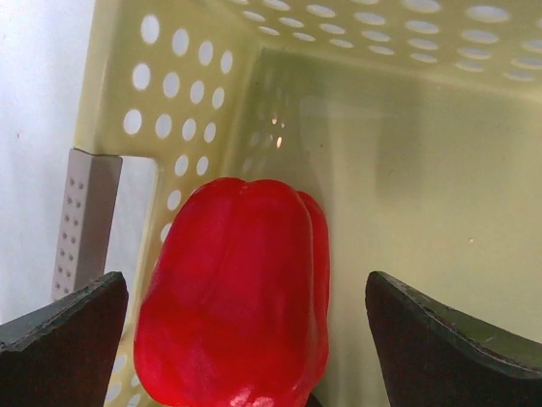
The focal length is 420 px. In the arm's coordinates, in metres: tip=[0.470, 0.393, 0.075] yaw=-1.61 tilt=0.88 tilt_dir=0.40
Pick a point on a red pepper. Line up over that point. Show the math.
Red pepper: at (235, 300)
Spot straight below the gripper: (245, 282)
Offset right in the picture ≈ 0.003 m
Offset up in the picture ≈ -0.004 m
Picture right, in the arm's axes = (cos(yaw), sin(yaw)) = (cos(-1.61), sin(-1.61)) = (-0.039, -0.999)
Picture up, in the arm's axes = (-sin(yaw), cos(yaw)) = (0.999, -0.039)
Move = offset right × picture right + offset up × picture up = 0.003 × (-0.039, -0.999) + (-0.004) × (0.999, -0.039) = (-0.004, -0.003) m
Target = tip + move = (0.470, 0.393) + (-0.004, -0.003) = (0.466, 0.390) m
Length of the move = √((-0.004)² + (-0.003)²) = 0.005 m
Lined up before the move (within 0.02 m)? 0.005 < 0.02, so yes
